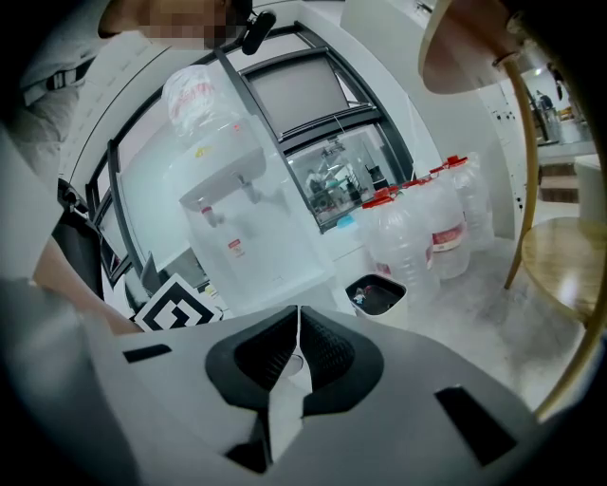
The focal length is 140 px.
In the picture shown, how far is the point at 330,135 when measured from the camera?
0.930 meters

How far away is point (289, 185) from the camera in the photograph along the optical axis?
1.013ft

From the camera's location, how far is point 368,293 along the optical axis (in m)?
0.574

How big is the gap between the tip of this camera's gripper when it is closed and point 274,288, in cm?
27.6

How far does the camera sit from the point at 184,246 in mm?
1023

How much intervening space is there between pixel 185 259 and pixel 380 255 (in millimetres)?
1512

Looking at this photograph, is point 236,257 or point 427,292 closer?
point 236,257

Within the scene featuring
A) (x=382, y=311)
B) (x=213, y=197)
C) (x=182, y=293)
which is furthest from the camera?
(x=382, y=311)

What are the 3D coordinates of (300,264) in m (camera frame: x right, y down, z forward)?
(-0.007, 0.065, 0.356)

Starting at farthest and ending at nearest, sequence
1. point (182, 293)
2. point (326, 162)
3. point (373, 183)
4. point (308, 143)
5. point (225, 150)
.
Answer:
1. point (326, 162)
2. point (308, 143)
3. point (373, 183)
4. point (225, 150)
5. point (182, 293)

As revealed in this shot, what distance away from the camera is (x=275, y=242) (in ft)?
1.138

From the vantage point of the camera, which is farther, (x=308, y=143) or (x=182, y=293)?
(x=308, y=143)

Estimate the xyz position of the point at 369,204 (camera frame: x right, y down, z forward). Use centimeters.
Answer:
(25.1, -12.8, 50.5)

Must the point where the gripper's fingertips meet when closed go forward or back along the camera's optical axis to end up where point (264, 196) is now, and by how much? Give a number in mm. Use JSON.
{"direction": "forward", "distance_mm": 226}

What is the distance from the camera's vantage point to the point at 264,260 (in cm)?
35.2

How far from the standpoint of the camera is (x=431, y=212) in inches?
18.70

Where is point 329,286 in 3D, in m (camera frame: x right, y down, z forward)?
(0.074, 0.133, 0.383)

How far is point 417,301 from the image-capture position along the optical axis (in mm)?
489

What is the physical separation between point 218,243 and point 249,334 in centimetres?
33.7

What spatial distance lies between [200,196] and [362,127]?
131.8 cm

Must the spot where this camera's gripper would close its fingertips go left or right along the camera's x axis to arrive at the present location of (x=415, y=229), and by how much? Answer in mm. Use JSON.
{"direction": "right", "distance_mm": 421}

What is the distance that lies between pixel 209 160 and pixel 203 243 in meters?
0.201

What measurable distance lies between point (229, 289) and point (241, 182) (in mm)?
261

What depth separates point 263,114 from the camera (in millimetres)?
841

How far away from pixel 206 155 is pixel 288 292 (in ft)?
1.275

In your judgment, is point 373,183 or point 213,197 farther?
point 373,183

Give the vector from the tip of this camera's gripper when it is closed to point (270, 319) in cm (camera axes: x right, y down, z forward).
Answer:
(-1.4, -0.1, -2.3)
